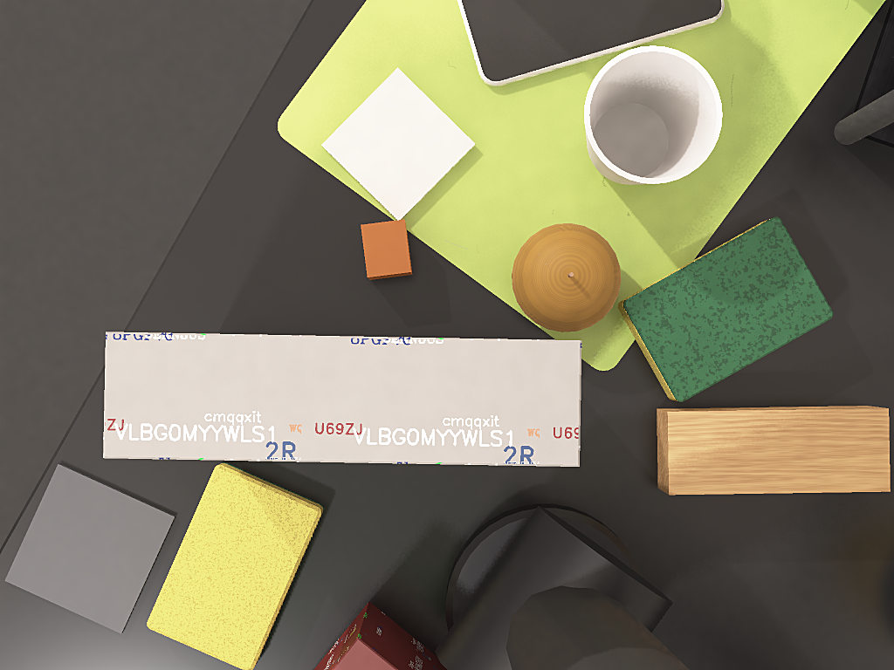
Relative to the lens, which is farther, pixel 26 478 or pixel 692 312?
pixel 26 478

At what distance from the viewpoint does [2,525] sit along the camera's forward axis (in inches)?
74.84

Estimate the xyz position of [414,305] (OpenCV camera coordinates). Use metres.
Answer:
(-0.020, -0.018, 0.966)

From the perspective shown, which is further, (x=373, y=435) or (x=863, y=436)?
(x=863, y=436)

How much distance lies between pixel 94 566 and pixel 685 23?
485 mm

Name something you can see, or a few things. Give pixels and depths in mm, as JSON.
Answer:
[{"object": "sponge", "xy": [235, 566], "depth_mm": 939}, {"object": "box", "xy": [342, 399], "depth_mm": 655}]

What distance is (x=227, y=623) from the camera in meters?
0.939

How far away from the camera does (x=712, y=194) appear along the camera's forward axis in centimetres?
96.5

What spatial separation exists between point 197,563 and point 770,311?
1.209 ft

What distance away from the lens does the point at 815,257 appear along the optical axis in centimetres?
96.6

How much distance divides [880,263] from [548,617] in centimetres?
32.8

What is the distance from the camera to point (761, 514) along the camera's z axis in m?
0.964

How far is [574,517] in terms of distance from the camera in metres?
0.930

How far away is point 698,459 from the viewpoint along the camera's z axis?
0.917 metres

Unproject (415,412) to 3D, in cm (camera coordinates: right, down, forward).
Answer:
(-1.3, 3.2, 65.5)

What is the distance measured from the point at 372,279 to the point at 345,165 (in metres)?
0.071

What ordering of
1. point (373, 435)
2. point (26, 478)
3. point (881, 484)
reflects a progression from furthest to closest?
point (26, 478)
point (881, 484)
point (373, 435)

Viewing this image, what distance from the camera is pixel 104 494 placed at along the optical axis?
3.149ft
